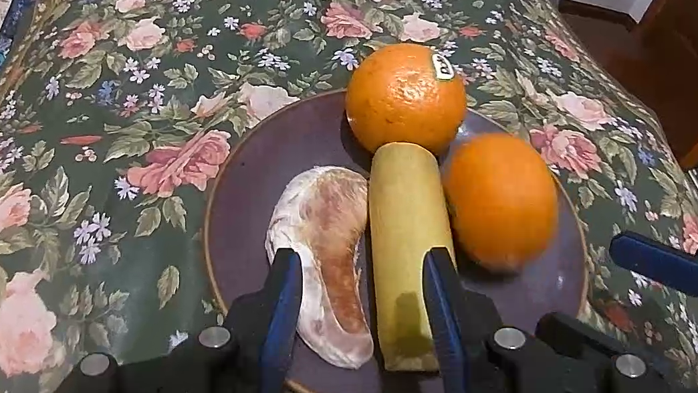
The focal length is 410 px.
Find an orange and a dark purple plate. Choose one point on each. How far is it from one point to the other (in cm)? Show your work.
Orange: pixel (406, 94), depth ≈ 20.7 cm
Dark purple plate: pixel (310, 133), depth ≈ 22.9 cm
Difference across the image ≈ 5.5 cm
Depth difference = 22.9 - 20.7 = 2.2 cm
Distance = sqrt(difference across the image^2 + depth difference^2) = sqrt(5.5^2 + 2.2^2) = 5.9 cm
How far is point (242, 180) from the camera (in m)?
0.198
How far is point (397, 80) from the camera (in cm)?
20.8
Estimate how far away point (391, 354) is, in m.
0.139
